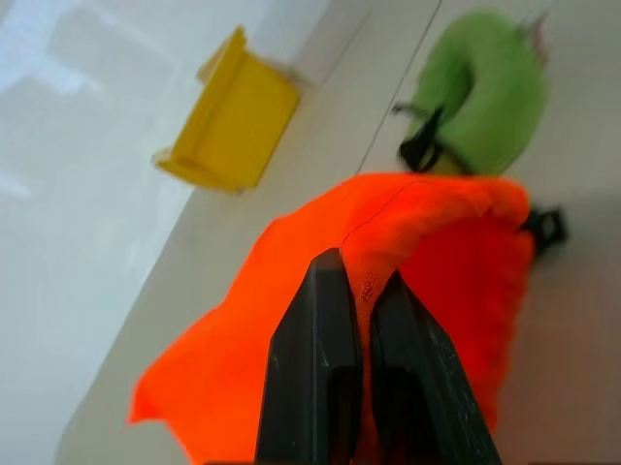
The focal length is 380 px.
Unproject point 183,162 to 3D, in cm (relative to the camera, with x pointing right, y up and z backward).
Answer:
(-11.6, 6.6, -35.3)

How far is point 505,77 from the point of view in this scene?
0.135 metres

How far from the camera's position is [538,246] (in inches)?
4.44

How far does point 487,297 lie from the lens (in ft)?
0.358

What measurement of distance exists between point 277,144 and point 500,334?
0.307 metres

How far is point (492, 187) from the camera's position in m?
0.096

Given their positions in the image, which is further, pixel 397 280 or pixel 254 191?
pixel 254 191

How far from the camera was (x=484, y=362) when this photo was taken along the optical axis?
10.8 centimetres

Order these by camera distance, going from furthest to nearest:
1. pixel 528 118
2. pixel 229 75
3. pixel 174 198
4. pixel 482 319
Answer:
pixel 174 198 → pixel 229 75 → pixel 528 118 → pixel 482 319

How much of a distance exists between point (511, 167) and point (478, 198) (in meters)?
0.066

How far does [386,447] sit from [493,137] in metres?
0.115

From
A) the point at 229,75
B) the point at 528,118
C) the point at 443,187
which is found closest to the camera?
the point at 443,187

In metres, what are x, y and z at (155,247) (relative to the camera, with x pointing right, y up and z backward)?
(-0.262, -0.022, -0.651)

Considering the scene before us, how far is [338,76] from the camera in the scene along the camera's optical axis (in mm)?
331

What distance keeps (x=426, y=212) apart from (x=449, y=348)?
0.090 feet

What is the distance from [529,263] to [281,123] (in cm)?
30.4

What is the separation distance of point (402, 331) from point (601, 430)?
0.205 feet

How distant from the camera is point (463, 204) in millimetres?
85

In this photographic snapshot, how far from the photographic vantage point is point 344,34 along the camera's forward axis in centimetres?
33.1

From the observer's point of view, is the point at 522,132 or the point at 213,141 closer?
the point at 522,132

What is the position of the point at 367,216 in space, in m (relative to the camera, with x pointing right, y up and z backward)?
(0.012, 0.004, -0.082)

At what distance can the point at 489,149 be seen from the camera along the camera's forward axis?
0.139 metres
